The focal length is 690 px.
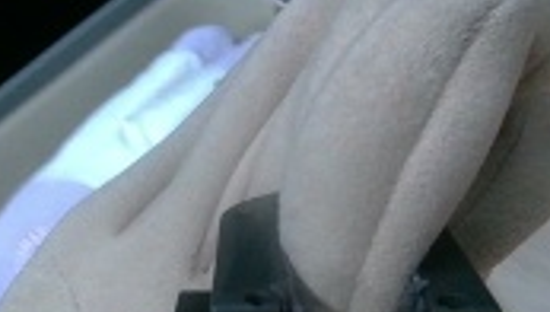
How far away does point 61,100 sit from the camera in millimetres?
334

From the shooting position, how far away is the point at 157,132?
28.4 cm

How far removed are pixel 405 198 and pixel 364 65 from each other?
0.017 meters

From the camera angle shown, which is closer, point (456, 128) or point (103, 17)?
point (456, 128)

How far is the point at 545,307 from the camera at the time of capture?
26.6 cm

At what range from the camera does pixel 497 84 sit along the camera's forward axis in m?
0.086

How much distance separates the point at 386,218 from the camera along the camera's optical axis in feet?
0.284

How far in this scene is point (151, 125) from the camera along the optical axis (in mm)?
286

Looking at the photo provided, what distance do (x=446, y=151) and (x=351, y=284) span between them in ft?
0.066

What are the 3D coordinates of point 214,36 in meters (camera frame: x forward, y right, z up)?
(0.324, -0.028, 0.054)

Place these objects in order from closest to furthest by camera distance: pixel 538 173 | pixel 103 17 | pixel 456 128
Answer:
pixel 456 128
pixel 538 173
pixel 103 17

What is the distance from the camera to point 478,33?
0.085m

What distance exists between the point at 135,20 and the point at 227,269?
0.899ft

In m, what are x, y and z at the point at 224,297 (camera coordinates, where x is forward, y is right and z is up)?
(0.079, -0.006, -0.017)

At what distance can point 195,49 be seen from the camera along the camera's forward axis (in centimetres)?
31.7

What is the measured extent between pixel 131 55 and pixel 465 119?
0.277m

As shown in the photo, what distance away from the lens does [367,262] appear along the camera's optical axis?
86 millimetres

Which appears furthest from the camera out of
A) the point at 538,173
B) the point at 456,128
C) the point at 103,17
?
the point at 103,17

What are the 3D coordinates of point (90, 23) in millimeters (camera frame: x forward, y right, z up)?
(334, -88, 62)

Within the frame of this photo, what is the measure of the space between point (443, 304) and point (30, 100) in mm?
285
